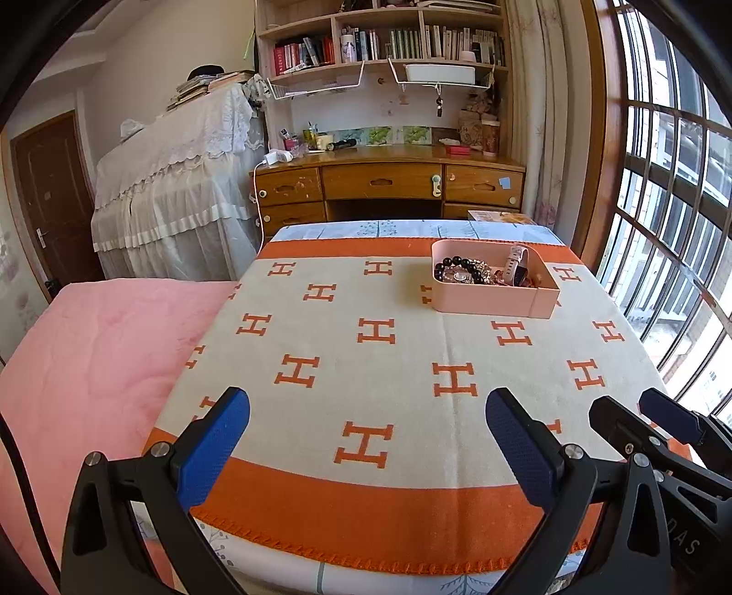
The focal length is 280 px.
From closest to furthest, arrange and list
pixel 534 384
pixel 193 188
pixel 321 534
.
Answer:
pixel 321 534 < pixel 534 384 < pixel 193 188

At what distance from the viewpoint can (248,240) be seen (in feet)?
4.21

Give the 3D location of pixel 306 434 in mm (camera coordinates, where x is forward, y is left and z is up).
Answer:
(246, 55, -118)

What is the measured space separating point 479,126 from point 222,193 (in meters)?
1.26

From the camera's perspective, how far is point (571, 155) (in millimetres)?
708

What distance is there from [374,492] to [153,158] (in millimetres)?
1800

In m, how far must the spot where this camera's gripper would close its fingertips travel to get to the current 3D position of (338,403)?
0.15

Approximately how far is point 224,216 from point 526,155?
1326mm

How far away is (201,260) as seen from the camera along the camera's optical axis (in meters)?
1.30

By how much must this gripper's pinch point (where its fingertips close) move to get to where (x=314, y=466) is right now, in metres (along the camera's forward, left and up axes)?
(0.090, 0.045, -0.104)

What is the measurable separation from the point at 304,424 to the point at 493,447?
0.596ft

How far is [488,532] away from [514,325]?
255 millimetres

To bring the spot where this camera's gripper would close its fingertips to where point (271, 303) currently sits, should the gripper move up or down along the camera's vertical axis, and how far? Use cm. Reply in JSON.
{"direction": "up", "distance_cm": 4.6}

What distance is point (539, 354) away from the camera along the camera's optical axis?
28.8cm

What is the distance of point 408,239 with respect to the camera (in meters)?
0.54

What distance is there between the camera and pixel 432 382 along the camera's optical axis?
0.922 ft

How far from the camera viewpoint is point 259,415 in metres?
0.26

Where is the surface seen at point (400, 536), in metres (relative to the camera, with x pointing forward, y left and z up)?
(0.165, -0.028, -0.175)

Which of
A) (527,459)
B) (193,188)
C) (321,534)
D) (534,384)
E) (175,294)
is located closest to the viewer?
(527,459)

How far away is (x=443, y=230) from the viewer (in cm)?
56.5

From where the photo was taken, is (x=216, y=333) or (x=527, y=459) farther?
(x=216, y=333)

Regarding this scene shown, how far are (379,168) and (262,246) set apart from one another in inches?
27.30

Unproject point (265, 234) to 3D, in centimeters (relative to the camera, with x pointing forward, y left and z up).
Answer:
(127.5, 48.1, 37.2)

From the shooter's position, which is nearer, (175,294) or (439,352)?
(439,352)

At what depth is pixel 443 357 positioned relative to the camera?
0.31m

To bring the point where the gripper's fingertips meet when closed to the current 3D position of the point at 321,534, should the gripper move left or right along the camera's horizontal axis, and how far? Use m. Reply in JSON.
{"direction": "left", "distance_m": 0.034}
